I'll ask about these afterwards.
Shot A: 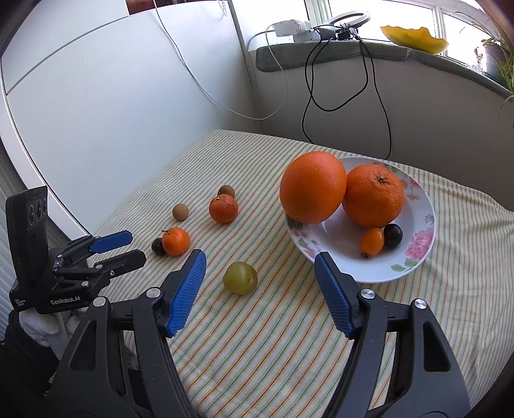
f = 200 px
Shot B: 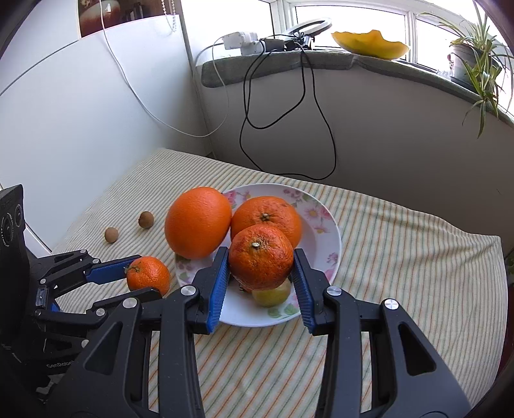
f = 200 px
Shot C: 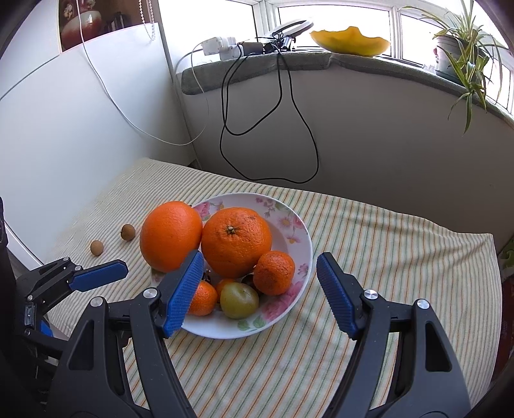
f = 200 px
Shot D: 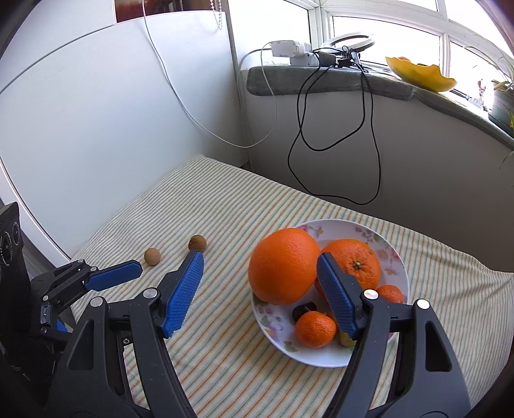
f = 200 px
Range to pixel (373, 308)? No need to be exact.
approx. 0.06 m

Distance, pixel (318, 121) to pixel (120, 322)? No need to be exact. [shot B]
approx. 0.47 m

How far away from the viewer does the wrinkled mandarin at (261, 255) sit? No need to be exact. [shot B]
approx. 0.10 m

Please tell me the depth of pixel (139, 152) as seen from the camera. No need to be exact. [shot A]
approx. 0.37 m

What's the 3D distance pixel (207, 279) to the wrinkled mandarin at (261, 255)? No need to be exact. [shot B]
approx. 0.03 m

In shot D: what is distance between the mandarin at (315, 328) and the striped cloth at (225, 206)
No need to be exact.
approx. 0.25 m

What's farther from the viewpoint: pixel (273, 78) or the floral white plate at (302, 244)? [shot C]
pixel (273, 78)

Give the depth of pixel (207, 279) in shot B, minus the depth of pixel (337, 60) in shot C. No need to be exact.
-0.19 m

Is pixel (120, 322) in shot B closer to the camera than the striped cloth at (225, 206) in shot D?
yes

